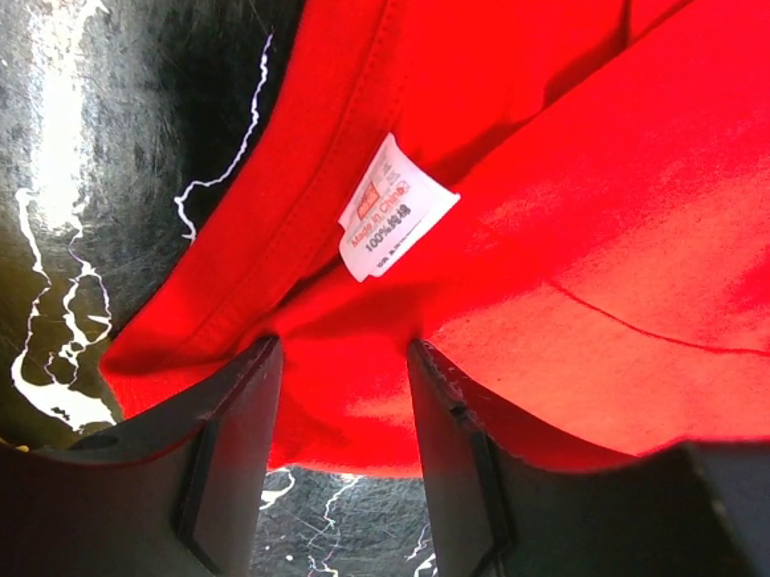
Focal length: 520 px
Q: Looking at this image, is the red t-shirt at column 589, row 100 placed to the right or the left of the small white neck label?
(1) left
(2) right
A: (2)
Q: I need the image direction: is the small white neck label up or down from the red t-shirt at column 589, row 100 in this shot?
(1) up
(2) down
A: (2)
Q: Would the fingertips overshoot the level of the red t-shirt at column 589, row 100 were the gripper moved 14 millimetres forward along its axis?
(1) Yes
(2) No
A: (2)
